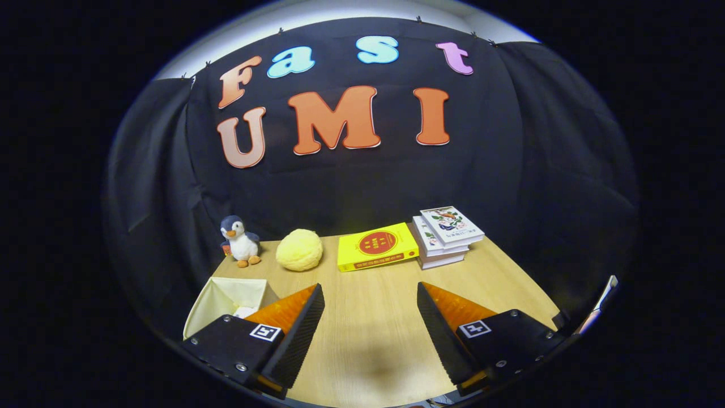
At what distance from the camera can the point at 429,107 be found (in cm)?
61.8

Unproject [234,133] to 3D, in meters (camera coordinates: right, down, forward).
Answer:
(-0.645, -0.430, 0.647)

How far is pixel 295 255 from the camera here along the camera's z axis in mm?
537

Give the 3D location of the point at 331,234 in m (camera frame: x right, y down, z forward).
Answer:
(-0.180, 0.128, 0.876)

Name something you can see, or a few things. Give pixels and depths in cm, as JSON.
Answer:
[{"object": "yellow fluffy ball", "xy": [299, 250], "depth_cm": 54.5}, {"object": "yellow book", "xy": [376, 247], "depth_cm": 59.8}, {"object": "plush penguin", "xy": [239, 241], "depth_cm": 58.7}, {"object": "cream-coloured open container", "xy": [226, 303], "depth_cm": 33.8}, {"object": "wooden table", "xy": [368, 334], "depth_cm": 34.2}]

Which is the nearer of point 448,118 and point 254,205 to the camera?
point 448,118

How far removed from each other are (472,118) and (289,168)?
847 mm

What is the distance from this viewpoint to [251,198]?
80.8cm

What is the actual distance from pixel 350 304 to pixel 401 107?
2.617 feet

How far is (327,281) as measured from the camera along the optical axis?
0.531 m

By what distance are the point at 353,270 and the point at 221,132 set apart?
0.976 metres

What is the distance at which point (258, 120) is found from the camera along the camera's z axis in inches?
24.64

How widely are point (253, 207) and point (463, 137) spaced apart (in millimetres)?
1074

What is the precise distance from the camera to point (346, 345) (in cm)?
31.3

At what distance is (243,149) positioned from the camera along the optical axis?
0.689m

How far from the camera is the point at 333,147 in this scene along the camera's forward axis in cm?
69.3

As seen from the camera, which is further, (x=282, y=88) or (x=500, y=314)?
(x=282, y=88)

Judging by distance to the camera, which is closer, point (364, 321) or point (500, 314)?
point (500, 314)
